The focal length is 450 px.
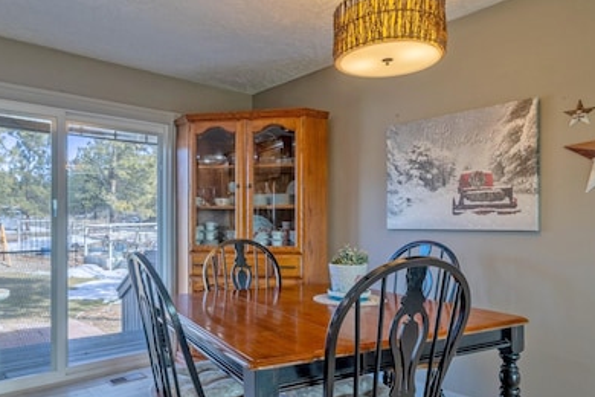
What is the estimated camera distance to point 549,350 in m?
2.37

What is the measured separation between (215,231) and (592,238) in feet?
7.76

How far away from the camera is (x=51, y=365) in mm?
2817

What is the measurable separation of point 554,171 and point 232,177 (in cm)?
208

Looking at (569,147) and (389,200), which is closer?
(569,147)

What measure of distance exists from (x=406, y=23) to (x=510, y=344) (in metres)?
1.27

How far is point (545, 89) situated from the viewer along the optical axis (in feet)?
8.01

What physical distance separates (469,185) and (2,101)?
290 cm

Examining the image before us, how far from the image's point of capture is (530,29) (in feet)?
8.26

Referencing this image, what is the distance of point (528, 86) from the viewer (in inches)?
98.5

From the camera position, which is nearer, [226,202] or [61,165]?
[61,165]

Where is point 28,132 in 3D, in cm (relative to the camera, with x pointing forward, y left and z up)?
(282, 180, 44)

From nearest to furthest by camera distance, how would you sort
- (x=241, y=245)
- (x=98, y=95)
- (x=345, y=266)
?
(x=345, y=266)
(x=241, y=245)
(x=98, y=95)

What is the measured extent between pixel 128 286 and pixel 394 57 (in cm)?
258

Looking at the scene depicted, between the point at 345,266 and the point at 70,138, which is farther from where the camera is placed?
the point at 70,138

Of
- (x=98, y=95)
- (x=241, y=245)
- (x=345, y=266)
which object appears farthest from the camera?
(x=98, y=95)

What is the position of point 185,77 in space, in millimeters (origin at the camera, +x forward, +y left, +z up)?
(3595, 923, 976)

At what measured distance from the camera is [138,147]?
3.39m

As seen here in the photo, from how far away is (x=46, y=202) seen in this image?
2852 millimetres

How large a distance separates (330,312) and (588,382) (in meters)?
1.34

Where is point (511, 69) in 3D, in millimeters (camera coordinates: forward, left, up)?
(2569, -1124, 678)

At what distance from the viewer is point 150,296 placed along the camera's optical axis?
1.60m

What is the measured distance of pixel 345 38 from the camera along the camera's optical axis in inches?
65.9
